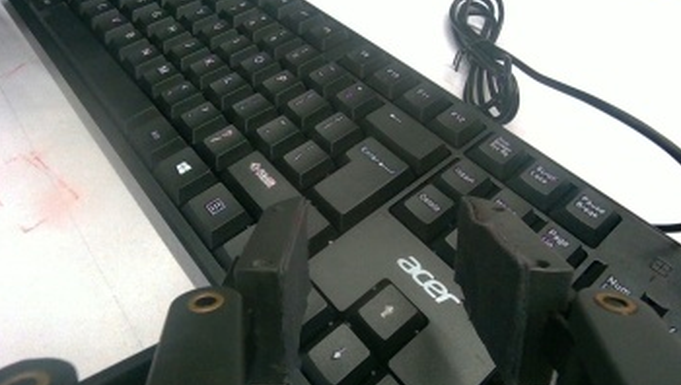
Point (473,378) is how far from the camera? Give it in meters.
Approximately 0.116 m.
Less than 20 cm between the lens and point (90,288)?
Yep.
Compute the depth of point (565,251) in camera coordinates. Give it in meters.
Approximately 0.136 m.
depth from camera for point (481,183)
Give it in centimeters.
Approximately 15.2 cm.
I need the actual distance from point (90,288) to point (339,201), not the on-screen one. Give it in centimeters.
Approximately 9.4 cm.
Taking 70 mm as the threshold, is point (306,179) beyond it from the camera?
Yep.
